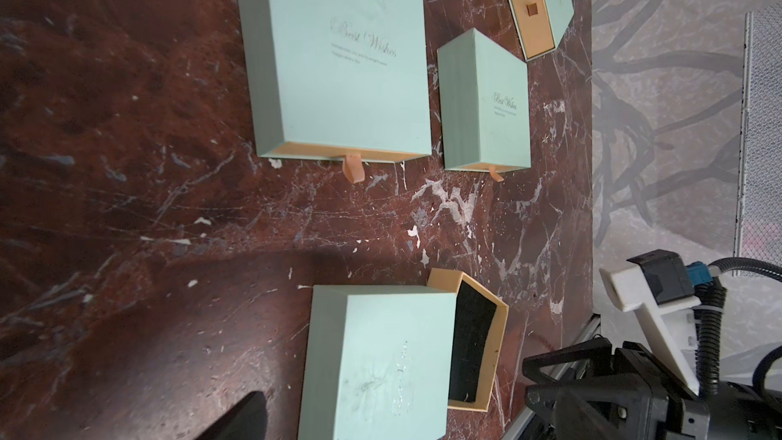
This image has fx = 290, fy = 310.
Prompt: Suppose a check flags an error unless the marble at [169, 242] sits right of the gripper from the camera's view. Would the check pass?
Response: no

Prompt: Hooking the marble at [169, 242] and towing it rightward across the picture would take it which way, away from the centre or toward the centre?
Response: toward the centre

